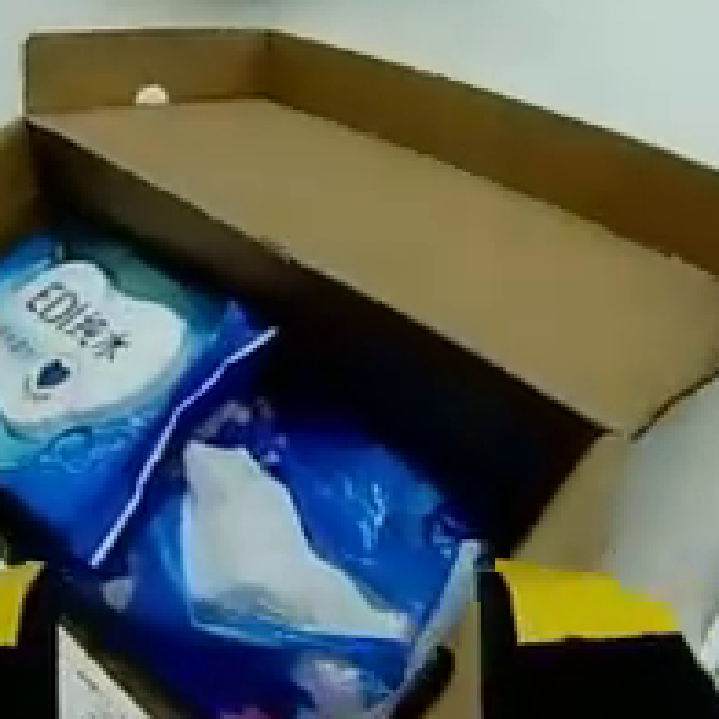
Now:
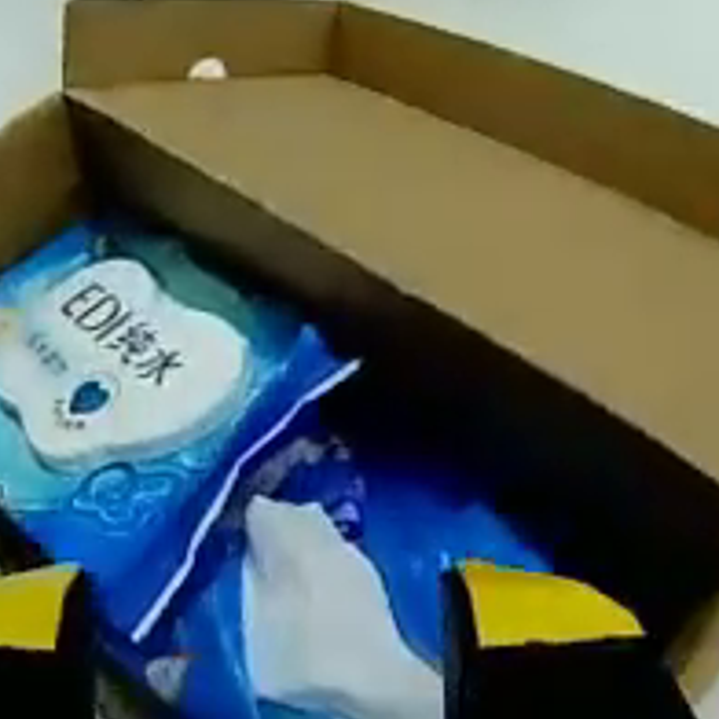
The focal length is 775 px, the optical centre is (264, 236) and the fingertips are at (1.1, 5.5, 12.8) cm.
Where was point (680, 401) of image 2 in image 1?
[546, 349]
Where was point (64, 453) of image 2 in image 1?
[32, 420]
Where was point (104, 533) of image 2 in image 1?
[67, 481]
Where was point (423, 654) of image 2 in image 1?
[330, 560]
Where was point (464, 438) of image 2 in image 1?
[365, 391]
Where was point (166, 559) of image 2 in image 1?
[118, 497]
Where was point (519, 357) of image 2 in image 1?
[412, 321]
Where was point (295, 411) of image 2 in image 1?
[222, 370]
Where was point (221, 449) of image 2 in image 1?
[163, 407]
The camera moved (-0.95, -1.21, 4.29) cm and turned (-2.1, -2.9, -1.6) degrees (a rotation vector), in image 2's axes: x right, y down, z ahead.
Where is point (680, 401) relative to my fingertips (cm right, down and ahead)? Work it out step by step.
In image 1: (546, 349)
Lens distortion: too large to triangulate
Depth by eye ~ 14.2 cm
Right of the camera ~ 8.7 cm
Down from the camera ~ 3.4 cm
Offset = (right, down, depth) - fingertips = (8.7, 3.4, 14.2) - (1.1, 5.5, 12.8) = (7.6, -2.1, 1.4) cm
Between the fingers? no
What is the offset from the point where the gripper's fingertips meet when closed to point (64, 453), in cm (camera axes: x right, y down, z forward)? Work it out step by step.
In image 1: (32, 420)
Lens distortion: significant, but it mostly cancels in the depth
Without the rotation = (32, 420) rotated by (2.1, 2.9, 1.6) degrees = (71, 382)
Disparity in y = 382 - 453 = -71 px
Pixels from centre = 382 - 236 = 146 px
Depth = (focal length * move down - pixels from centre * move ahead) / disparity = (775 * (-1.21) - 146 * 4.29) / (-71) = (-937.75 - 626.34) / (-71) = -1564.09 / (-71) = 22.0 cm
Right of the camera ~ -6.0 cm
Down from the camera ~ 6.5 cm
Offset = (right, down, depth) - fingertips = (-6.0, 6.5, 22.0) - (1.1, 5.5, 12.8) = (-7.1, 1.0, 9.2) cm
Between the fingers? no
